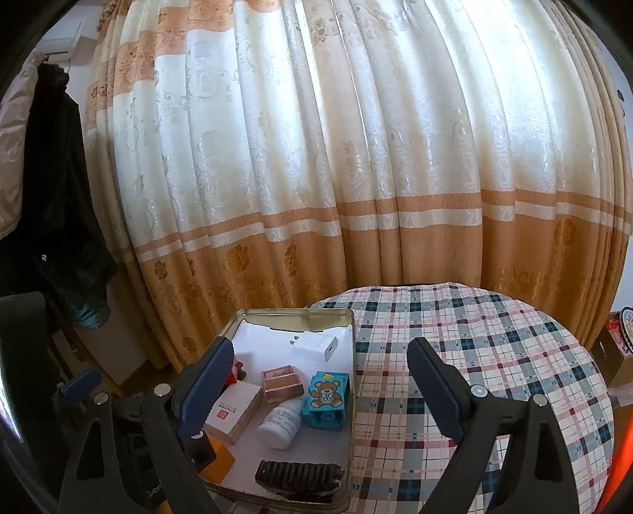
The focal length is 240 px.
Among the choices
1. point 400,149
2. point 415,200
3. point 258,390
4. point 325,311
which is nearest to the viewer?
point 258,390

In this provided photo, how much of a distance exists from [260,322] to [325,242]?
0.831 feet

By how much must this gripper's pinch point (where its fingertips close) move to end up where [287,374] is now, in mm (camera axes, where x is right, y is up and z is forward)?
(-40, -87, 145)

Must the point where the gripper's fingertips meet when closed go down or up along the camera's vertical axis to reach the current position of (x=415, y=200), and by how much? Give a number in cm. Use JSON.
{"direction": "up", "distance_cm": 18.3}

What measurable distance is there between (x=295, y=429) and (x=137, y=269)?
99.8cm

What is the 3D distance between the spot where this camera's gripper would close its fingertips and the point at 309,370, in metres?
0.208

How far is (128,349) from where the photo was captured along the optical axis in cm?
101.4

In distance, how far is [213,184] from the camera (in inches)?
22.96

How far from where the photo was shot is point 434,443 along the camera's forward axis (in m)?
0.181

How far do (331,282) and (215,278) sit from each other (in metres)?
0.396

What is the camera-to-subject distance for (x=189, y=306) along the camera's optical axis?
85.5 centimetres

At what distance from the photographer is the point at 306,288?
66.6 cm

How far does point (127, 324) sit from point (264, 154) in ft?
3.948

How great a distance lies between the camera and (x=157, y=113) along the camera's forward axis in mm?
522

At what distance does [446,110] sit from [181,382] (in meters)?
0.536

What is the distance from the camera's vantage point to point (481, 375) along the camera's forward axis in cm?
24.1

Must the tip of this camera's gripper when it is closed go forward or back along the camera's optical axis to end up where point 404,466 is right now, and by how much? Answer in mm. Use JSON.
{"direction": "forward", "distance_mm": 39}

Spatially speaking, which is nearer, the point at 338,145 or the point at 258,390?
the point at 258,390

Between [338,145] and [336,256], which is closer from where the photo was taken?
[338,145]

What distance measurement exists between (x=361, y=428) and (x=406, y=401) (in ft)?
0.206

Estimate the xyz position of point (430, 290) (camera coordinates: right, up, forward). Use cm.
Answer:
(21.9, -3.6, 44.3)

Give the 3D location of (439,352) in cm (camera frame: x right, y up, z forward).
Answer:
(17.2, -11.5, 30.4)

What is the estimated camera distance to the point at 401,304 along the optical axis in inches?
16.89

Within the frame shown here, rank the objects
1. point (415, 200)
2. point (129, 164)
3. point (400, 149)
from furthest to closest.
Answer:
point (129, 164)
point (415, 200)
point (400, 149)

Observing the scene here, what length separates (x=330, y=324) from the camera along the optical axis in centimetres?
38.4

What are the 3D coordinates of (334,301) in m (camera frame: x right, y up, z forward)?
(0.031, -0.058, 0.475)

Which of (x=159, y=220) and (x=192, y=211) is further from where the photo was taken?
(x=159, y=220)
